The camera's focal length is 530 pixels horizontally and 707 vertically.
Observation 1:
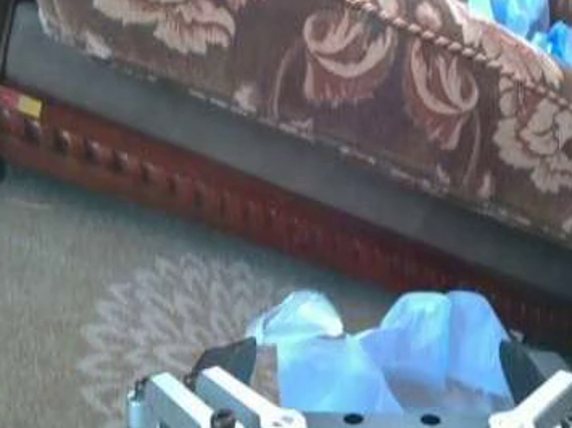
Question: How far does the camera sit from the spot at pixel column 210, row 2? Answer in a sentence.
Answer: Seen from the camera, the spot at pixel column 210, row 2 lies at a depth of 68.0 centimeters.

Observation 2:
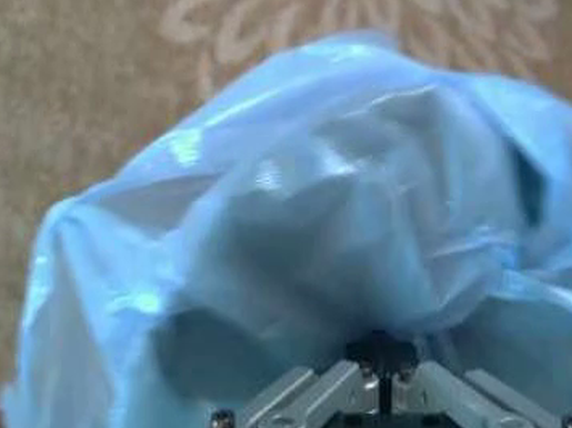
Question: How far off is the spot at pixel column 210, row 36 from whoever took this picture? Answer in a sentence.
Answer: The camera sees the spot at pixel column 210, row 36 at a depth of 47.0 centimeters.

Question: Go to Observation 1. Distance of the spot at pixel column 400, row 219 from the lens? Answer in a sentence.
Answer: As far as I can tell, the spot at pixel column 400, row 219 is 92.4 centimeters from the camera.

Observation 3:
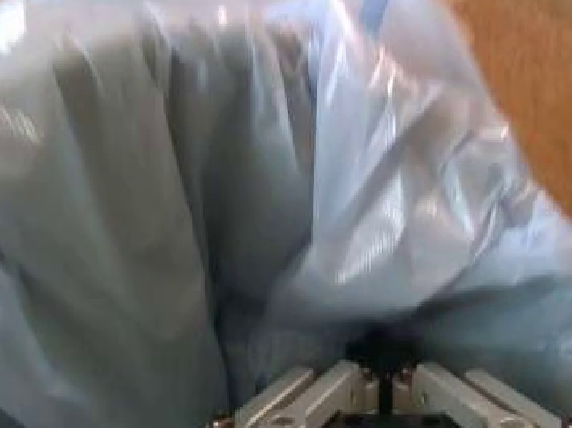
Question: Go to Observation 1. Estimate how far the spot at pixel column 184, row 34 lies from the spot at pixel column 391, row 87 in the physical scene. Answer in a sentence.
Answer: The actual distance between the spot at pixel column 391, row 87 and the spot at pixel column 184, row 34 is close to 29.3 centimeters.

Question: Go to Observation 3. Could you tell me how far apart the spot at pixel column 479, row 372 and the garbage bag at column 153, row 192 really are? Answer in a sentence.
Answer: distance from the spot at pixel column 479, row 372 to the garbage bag at column 153, row 192 is roughly 9.6 centimeters

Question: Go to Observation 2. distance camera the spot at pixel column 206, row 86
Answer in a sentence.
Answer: As far as I can tell, the spot at pixel column 206, row 86 is 46.0 centimeters from the camera.

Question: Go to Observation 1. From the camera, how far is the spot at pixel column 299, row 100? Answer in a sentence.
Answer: The z-distance from the camera to the spot at pixel column 299, row 100 is 73.4 centimeters.

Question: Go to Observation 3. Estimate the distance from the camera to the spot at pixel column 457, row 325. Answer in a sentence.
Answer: The image puts the spot at pixel column 457, row 325 at a depth of 14.9 centimeters.

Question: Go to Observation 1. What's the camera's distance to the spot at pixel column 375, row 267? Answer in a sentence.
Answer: As far as I can tell, the spot at pixel column 375, row 267 is 93.7 centimeters from the camera.

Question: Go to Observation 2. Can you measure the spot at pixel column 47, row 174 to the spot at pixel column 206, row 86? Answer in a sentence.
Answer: The direct distance between the spot at pixel column 47, row 174 and the spot at pixel column 206, row 86 works out to 13.3 centimeters.

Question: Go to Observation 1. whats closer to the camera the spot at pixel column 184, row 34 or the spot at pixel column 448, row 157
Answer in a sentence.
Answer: Of the two, the spot at pixel column 184, row 34 and the spot at pixel column 448, row 157, the one nearest the camera is the spot at pixel column 184, row 34.

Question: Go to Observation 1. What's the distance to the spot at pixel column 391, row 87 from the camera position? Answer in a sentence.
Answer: The distance between the lens and the spot at pixel column 391, row 87 is 74.9 centimeters.

